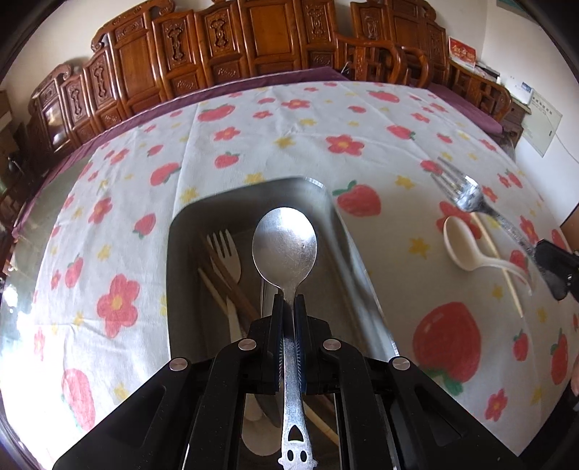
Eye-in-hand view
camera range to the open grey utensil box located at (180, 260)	15.3 centimetres
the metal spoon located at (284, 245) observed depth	13.7 centimetres
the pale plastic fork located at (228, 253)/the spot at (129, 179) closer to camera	The pale plastic fork located at (228, 253)
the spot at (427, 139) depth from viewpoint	29.7 centimetres
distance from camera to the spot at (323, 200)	16.5 centimetres
